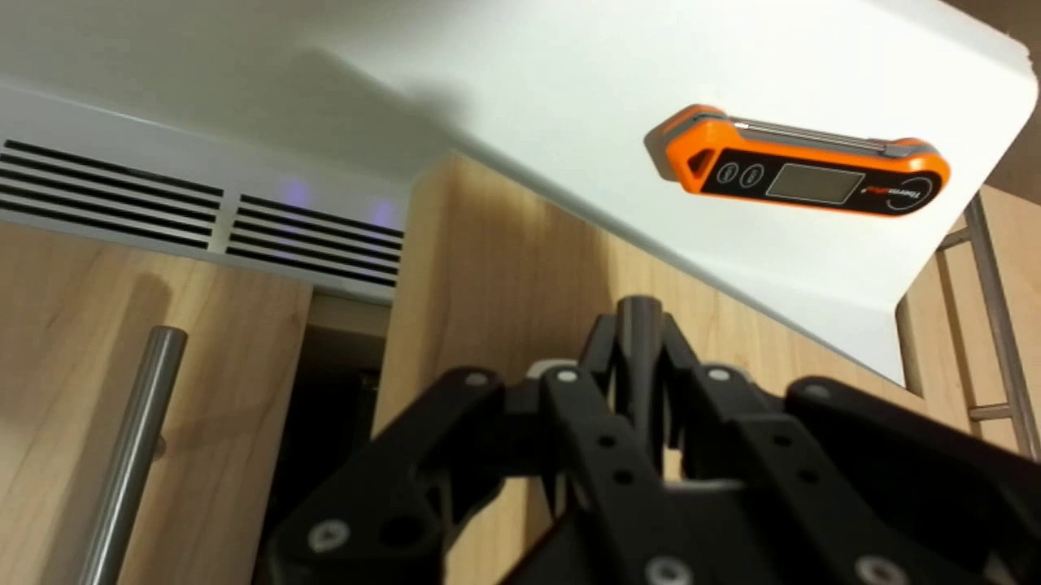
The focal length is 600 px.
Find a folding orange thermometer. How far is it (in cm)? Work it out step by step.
Location: (760, 161)
Edges: (798, 204), (807, 130)
Apparent span = √((807 − 798)² + (204 − 130)²) = 75 px
Physical span ≈ 3.8 cm
Depth = focal length × physical span / apparent span = 600 × 3.8 / 75 = 30.4 cm
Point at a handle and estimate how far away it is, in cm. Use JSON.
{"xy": [164, 348], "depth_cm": 20.7}
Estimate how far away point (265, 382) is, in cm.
24.6
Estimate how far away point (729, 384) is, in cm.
12.5
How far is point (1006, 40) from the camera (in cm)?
30.1
